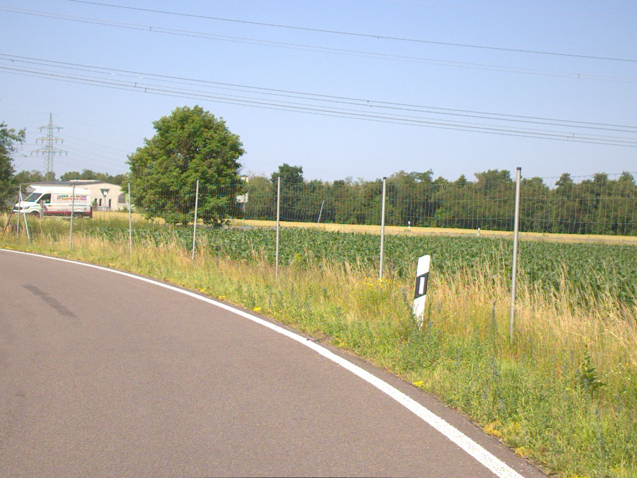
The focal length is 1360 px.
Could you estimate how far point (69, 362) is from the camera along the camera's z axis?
1359 cm

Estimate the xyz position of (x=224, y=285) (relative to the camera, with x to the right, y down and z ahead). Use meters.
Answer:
(-1.61, 0.78, 23.32)

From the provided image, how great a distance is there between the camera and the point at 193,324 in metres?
17.8

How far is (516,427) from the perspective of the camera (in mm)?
9183

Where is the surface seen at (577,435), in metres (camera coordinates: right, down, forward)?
(1.65, 1.24, 8.73)

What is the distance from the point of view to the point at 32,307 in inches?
797

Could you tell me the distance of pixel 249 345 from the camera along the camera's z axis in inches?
591

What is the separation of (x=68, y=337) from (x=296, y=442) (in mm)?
7398

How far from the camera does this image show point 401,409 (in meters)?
10.5

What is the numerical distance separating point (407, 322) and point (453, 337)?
527mm

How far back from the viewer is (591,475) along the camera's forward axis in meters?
7.65

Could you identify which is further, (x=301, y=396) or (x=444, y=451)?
(x=301, y=396)

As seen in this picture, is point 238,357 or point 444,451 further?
point 238,357

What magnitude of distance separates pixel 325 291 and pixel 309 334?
4549 millimetres

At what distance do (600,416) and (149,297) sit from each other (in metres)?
13.2

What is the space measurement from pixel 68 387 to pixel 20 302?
32.7 ft

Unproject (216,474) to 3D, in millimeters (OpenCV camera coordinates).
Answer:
(-599, 1378, 8034)

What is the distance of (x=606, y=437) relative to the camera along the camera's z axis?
26.0 ft

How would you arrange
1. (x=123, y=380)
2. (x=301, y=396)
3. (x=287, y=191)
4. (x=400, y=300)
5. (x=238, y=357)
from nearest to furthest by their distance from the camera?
(x=301, y=396) → (x=123, y=380) → (x=238, y=357) → (x=400, y=300) → (x=287, y=191)

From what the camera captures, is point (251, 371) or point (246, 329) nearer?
point (251, 371)

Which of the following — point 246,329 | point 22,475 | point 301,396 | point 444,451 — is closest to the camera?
point 22,475

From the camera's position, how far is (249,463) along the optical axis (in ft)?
27.6

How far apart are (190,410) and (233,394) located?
0.84 metres
